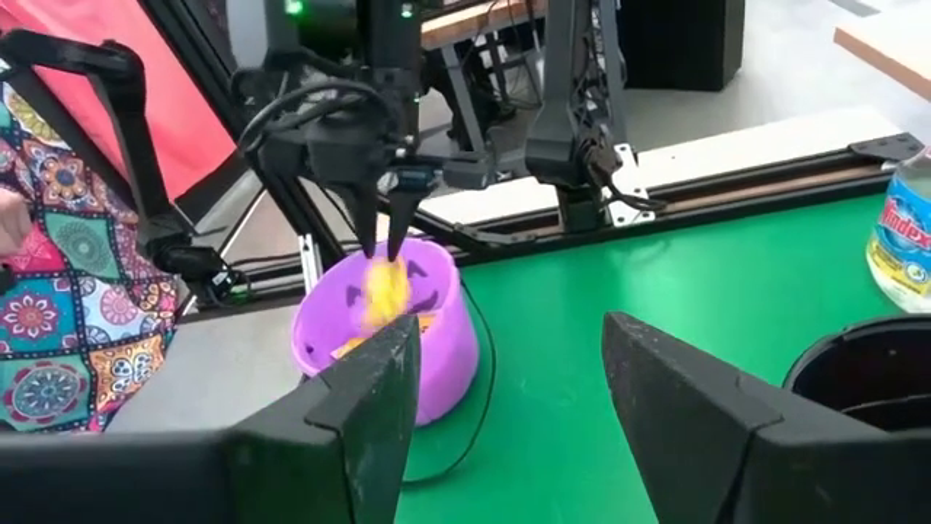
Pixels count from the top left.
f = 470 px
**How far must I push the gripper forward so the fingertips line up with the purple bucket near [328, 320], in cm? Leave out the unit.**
36.2

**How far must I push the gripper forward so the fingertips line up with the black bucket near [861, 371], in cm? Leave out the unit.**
16.5

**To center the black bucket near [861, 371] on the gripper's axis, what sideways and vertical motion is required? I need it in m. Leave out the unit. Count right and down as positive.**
(0.248, 0.121)

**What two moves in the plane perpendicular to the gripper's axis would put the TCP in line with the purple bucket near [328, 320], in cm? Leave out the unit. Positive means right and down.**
(-16.0, 18.8)

